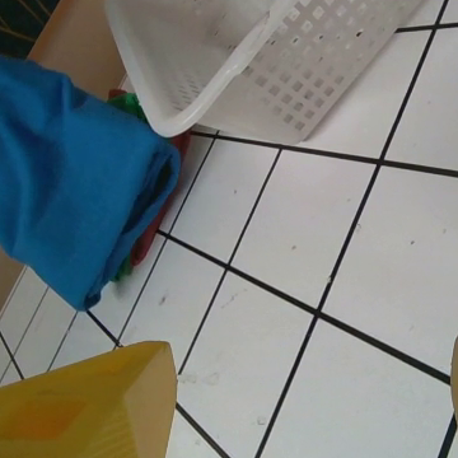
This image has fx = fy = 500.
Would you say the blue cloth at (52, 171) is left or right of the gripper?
left
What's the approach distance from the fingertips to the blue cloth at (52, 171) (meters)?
0.316
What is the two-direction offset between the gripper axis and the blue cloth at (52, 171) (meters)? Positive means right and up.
(-0.214, -0.111)
